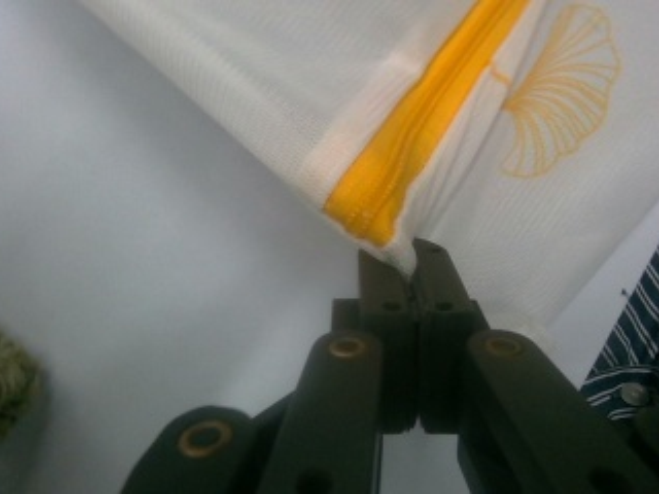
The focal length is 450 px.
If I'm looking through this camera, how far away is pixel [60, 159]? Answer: 12.6 centimeters
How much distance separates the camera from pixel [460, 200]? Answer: 11.6 centimeters
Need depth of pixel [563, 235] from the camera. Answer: 12.4 centimeters
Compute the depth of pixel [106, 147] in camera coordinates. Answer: 12.8 centimeters
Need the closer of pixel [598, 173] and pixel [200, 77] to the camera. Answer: Pixel [200, 77]
